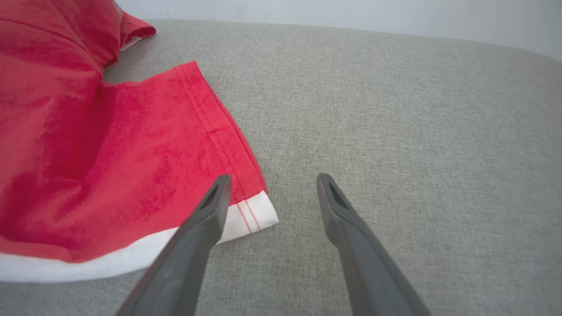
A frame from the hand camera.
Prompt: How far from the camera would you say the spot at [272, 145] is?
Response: 15.3 cm

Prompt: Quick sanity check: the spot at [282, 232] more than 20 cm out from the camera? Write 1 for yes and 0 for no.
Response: 0

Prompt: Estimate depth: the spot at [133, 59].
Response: 21.4 cm

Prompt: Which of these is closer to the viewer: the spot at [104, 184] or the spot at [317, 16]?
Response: the spot at [104, 184]

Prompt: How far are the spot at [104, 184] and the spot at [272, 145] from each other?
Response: 11.1 cm

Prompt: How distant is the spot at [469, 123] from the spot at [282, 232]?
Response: 17.3 cm

